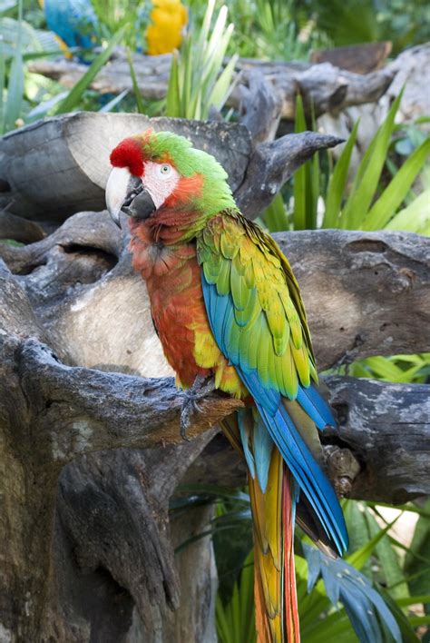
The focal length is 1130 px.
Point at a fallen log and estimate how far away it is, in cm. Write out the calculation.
Location: (279, 78)
Endpoints: (29, 67), (386, 89)
Apparent span = √((386 − 29)² + (89 − 67)²) = 358 px
Real span ≈ 75.0 cm
Depth = focal length × real span ÷ apparent span = 1130 × 75.0 ÷ 358 = 236.7 cm
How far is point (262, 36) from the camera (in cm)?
318.8
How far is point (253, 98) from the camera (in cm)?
163.7
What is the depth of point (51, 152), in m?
1.355
